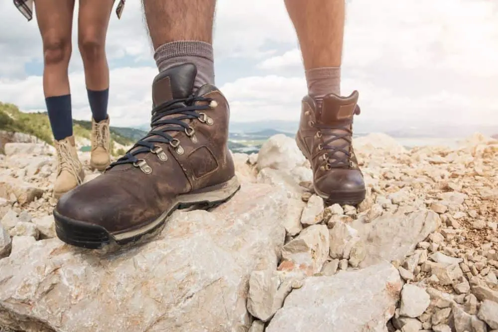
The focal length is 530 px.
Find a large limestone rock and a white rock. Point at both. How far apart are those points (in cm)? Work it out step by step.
Large limestone rock: at (395, 234), depth ≈ 101.1 cm
White rock: at (269, 291), depth ≈ 86.0 cm
Offset in the image plane ≈ 25.8 cm
Depth offset = 101.1 − 86.0 = 15.1 cm
Total distance = √(offset in the image plane² + depth offset²) = √(25.8² + 15.1²) = 29.9 cm
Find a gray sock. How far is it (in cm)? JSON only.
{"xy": [188, 55], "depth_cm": 98.3}
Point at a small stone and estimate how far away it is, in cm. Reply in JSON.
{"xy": [307, 250], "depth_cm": 96.3}
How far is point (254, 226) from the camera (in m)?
0.987
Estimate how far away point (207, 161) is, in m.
0.970
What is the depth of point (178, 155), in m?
0.934
